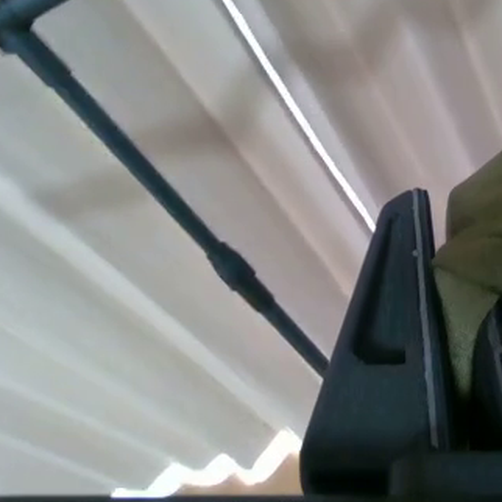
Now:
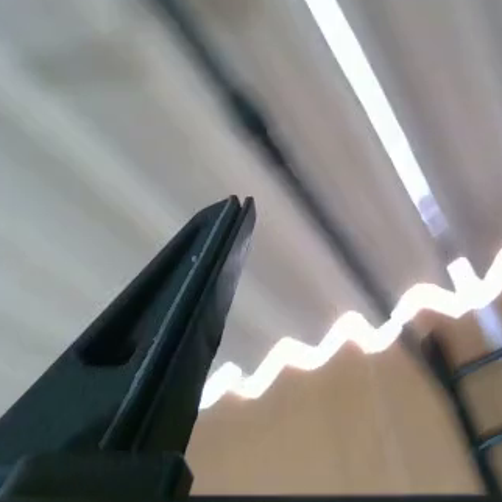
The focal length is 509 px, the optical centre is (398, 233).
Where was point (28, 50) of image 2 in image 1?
[41, 190]
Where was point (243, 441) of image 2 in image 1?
out of view
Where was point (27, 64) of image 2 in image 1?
[39, 201]
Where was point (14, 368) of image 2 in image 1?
[13, 463]
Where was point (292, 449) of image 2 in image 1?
out of view
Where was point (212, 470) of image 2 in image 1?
out of view
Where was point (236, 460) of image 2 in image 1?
out of view
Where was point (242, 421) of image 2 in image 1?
out of view
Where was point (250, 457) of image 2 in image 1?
out of view
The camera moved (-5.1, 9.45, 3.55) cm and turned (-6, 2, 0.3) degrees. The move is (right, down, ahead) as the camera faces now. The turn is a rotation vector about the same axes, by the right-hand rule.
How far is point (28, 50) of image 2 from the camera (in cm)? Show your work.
In image 1: (41, 190)
Lens distortion: small
Without the rotation = (41, 190) rotated by (6, -2, -0.3) degrees = (8, 136)
Shift in y = 136 − 50 = 86 px
Pixels from centre = 136 − 233 = -97 px
Depth = (focal length × move down − pixels from centre × move ahead) ÷ shift = (509 × 9.45 − (-97) × 3.55) ÷ 86 = (4810.05 − (-344.35)) ÷ 86 = 5154.4 ÷ 86 = 59.9 cm
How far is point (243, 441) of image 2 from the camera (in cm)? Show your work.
In image 1: out of view, so can't triangulate
Depth ≈ 117.7 cm
